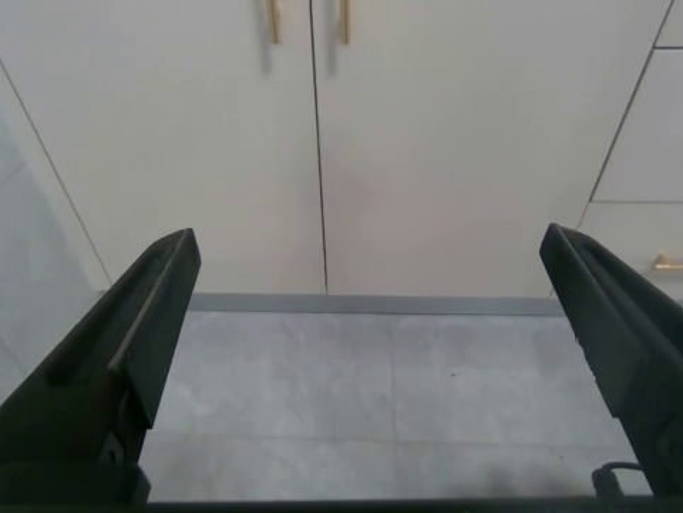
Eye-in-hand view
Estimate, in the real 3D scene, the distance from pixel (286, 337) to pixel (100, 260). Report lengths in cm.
Approximately 36.0 centimeters
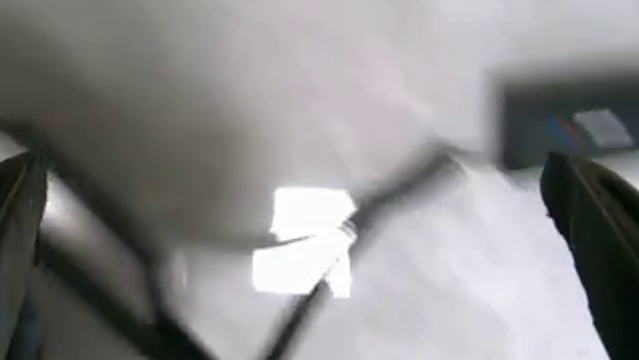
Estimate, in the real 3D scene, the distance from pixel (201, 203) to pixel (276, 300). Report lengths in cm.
Approximately 14.6 centimeters
